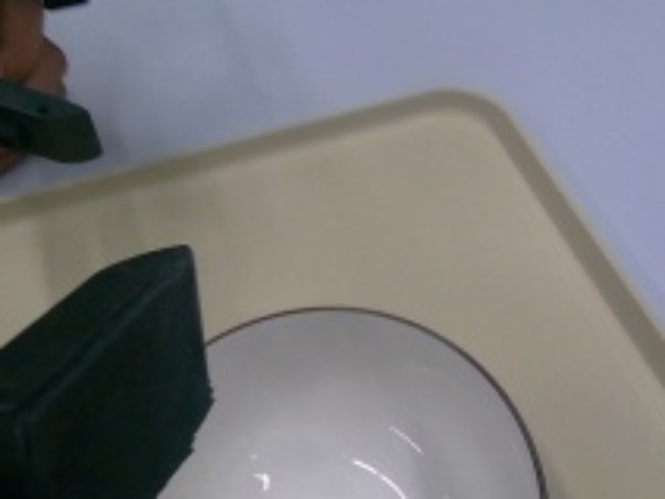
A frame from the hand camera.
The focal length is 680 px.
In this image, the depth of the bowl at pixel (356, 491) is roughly 8.4 inches.
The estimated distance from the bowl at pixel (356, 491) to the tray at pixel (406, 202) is 5.5 inches.
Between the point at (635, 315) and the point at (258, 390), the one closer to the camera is the point at (258, 390).
